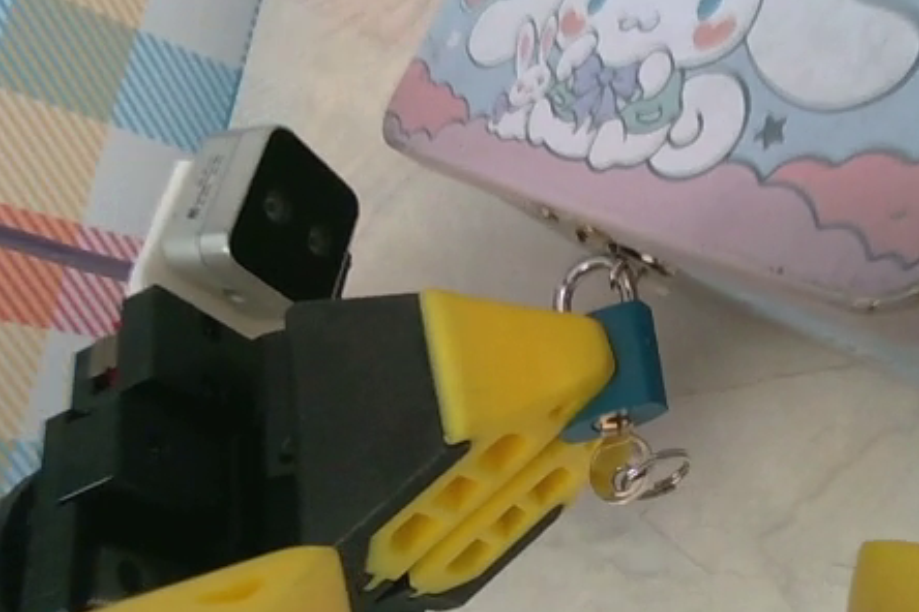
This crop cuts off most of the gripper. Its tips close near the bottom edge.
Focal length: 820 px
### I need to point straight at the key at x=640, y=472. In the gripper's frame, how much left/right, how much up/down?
right: 10mm / down: 39mm

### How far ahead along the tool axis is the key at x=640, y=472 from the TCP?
67mm

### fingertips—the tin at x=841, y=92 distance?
80mm

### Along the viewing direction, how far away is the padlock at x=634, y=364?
167mm

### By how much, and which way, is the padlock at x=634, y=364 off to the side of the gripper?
right: 9mm

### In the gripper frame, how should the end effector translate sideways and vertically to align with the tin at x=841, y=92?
right: 37mm / up: 44mm

